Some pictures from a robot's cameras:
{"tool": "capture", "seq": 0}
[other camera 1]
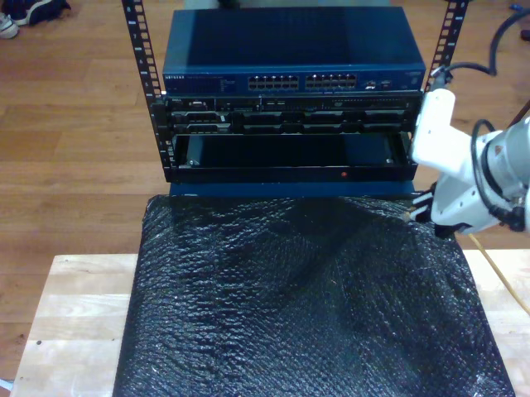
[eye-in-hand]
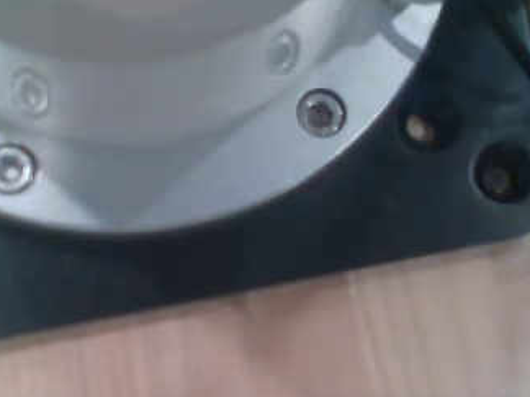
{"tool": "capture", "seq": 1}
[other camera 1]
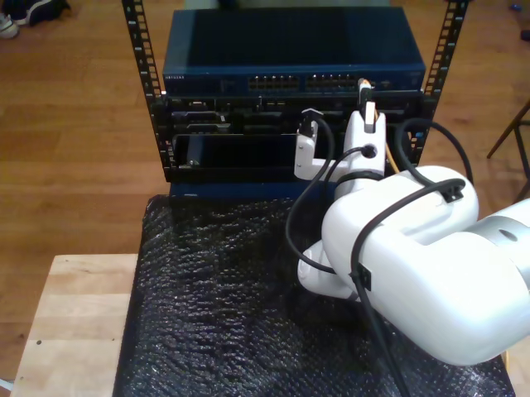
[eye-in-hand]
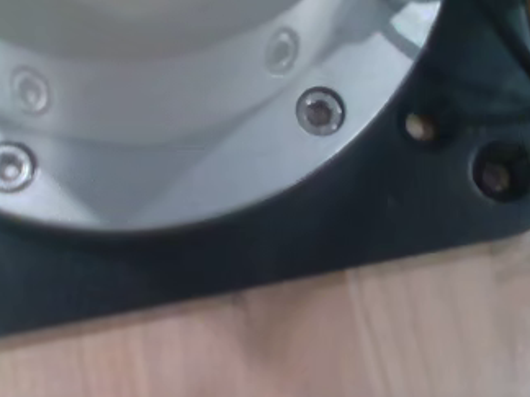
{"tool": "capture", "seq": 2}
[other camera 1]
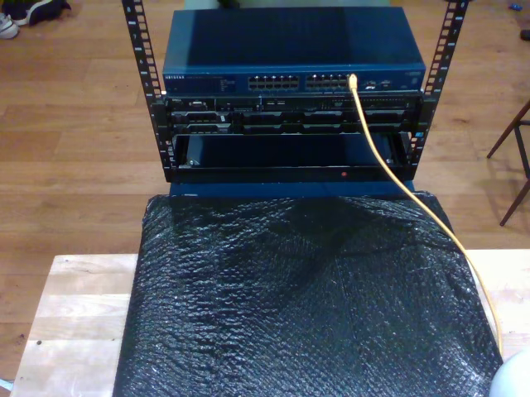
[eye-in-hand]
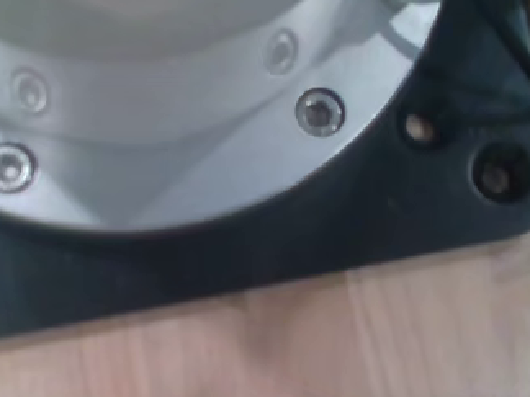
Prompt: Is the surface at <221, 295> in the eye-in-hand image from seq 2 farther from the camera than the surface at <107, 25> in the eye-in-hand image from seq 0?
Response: yes

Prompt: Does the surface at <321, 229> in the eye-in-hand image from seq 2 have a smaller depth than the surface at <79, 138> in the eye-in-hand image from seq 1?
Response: no

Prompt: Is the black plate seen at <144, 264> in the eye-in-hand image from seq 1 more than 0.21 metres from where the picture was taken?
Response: no

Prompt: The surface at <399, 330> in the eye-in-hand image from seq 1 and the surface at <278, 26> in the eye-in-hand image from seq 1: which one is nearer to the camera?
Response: the surface at <278, 26> in the eye-in-hand image from seq 1

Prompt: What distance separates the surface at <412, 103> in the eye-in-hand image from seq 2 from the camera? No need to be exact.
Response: 0.18 metres

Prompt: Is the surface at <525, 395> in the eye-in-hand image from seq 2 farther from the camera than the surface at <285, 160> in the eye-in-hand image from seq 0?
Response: yes

